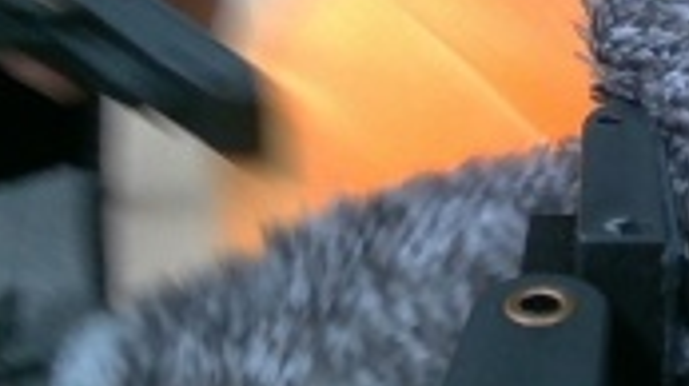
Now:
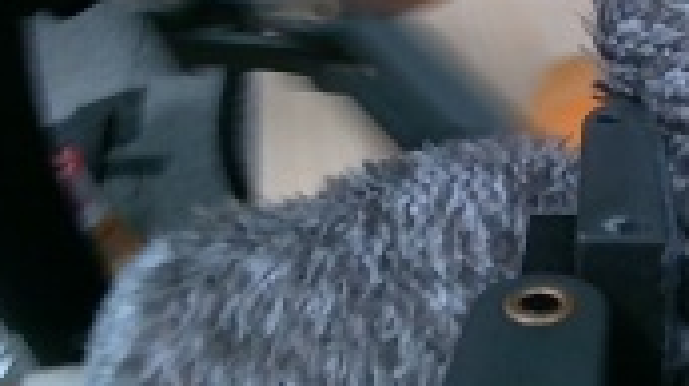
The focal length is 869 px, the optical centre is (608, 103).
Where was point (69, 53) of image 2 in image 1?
out of view
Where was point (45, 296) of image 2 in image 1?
out of view
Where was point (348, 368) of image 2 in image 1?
out of view
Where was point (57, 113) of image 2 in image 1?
out of view
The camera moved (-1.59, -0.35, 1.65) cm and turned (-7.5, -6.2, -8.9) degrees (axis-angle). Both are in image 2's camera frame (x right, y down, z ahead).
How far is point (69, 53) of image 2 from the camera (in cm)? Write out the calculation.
In image 1: out of view, so can't triangulate
Depth by eye ≈ 161.2 cm
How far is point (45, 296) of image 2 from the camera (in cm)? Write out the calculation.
In image 1: out of view, so can't triangulate
Depth by eye ≈ 46.9 cm
